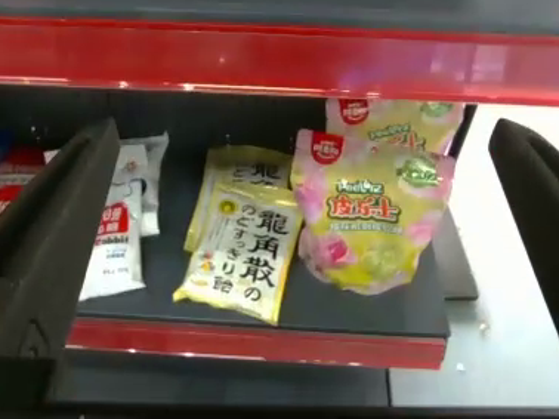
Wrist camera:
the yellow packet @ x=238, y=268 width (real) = 120 millimeters
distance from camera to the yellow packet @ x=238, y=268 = 615 millimeters
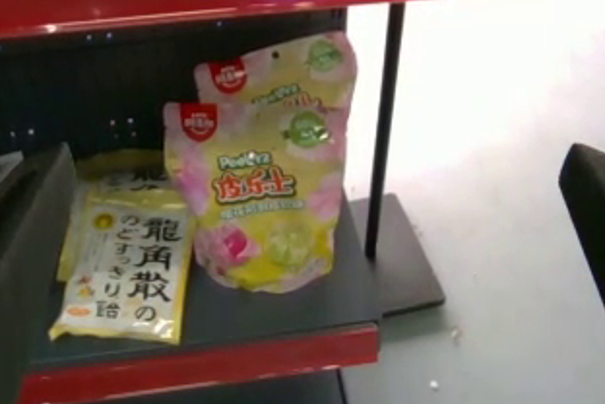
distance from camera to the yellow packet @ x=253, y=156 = 596 millimeters
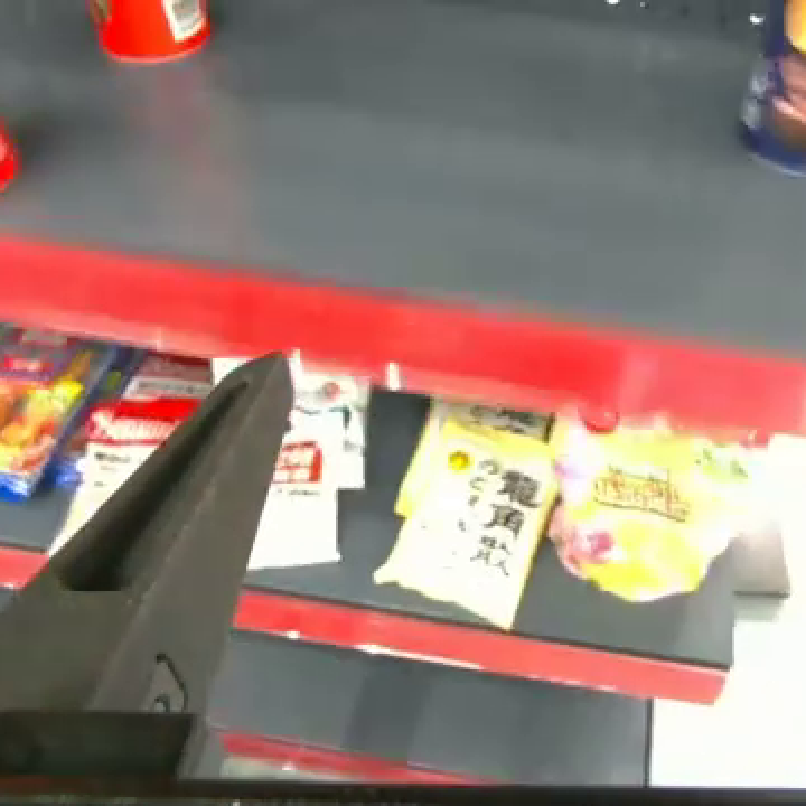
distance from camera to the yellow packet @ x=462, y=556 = 689 millimeters
